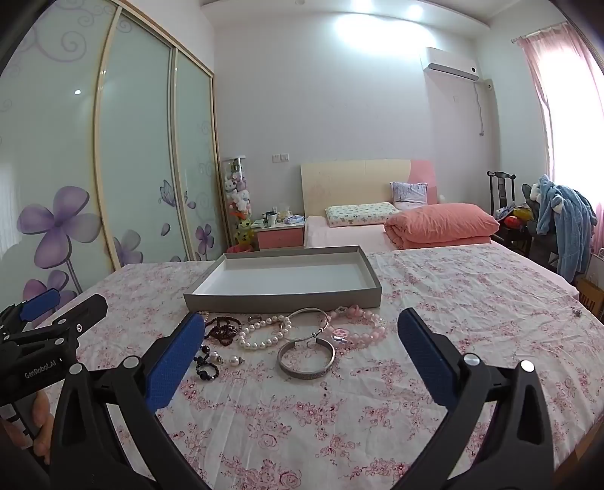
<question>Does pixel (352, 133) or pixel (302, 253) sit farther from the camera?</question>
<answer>pixel (352, 133)</answer>
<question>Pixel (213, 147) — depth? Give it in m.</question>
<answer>approx. 2.21 meters</answer>
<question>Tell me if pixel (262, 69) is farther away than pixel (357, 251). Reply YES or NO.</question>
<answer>YES</answer>
